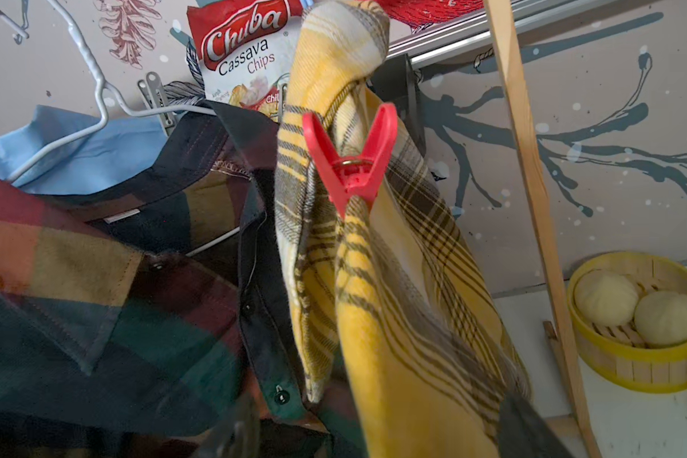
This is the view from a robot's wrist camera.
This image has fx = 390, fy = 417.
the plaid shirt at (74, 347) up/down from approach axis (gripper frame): 7.1 centimeters down
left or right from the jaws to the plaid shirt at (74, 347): left
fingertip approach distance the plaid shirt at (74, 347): 8.4 centimeters
